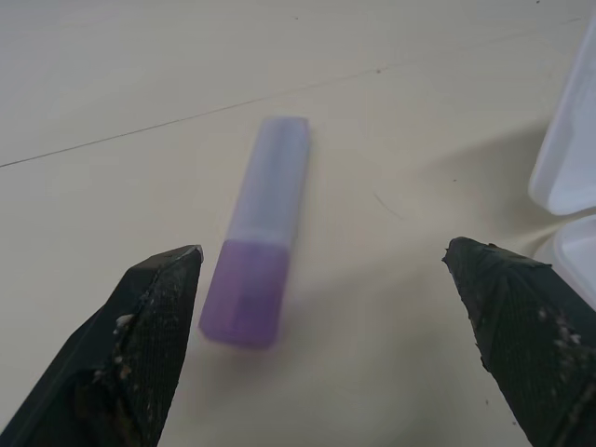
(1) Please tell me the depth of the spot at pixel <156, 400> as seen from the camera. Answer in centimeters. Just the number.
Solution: 7.0
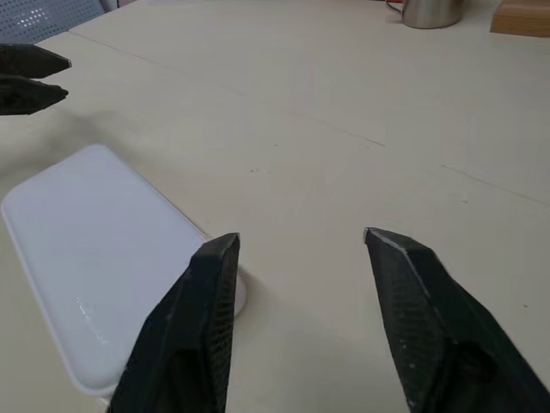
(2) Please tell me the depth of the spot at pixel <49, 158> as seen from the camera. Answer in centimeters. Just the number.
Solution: 31.7
